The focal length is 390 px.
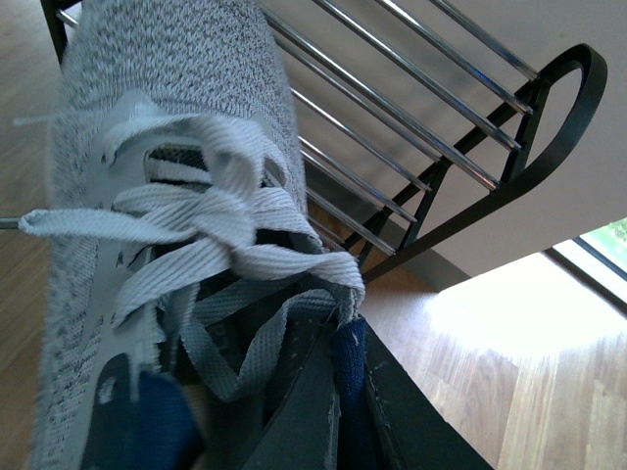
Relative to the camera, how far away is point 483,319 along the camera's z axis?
2.744 feet

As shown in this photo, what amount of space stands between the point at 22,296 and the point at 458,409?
75.3 centimetres

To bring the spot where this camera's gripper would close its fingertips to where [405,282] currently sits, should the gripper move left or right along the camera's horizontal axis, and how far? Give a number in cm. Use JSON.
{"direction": "right", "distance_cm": 18.0}

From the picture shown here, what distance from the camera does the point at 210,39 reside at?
0.14 metres

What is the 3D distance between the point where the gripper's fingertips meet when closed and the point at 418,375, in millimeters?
701

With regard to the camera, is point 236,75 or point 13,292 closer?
point 236,75

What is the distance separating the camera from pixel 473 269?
0.70 metres

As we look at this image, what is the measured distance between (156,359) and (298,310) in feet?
0.11

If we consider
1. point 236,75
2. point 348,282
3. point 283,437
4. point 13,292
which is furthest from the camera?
point 13,292

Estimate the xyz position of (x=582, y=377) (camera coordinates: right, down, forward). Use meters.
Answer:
(0.609, 0.313, 0.875)

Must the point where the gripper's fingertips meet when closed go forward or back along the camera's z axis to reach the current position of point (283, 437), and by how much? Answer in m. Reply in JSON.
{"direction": "back", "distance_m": 0.040}

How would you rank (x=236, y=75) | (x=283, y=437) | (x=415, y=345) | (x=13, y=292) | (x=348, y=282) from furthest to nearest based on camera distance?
(x=415, y=345), (x=13, y=292), (x=236, y=75), (x=348, y=282), (x=283, y=437)

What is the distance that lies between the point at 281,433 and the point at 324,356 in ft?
0.07

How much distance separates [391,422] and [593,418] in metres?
1.04

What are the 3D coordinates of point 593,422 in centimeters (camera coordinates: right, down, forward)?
(60.4, 39.6, 83.6)

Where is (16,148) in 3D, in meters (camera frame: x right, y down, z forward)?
(-0.462, -0.142, 0.600)

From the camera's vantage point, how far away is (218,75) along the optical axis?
13.9cm

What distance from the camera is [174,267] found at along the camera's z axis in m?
0.08

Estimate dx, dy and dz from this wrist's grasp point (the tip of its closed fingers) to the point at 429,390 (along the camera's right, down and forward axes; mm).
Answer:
(209, 261, 629)

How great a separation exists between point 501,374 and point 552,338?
0.19 metres

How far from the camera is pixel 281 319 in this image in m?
0.09

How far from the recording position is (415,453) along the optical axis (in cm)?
5.8

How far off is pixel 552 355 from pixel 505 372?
0.15 meters

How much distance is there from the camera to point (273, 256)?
0.267 feet

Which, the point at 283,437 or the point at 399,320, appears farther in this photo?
the point at 399,320

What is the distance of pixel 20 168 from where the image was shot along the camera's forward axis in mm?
589

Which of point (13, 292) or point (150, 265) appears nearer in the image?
point (150, 265)
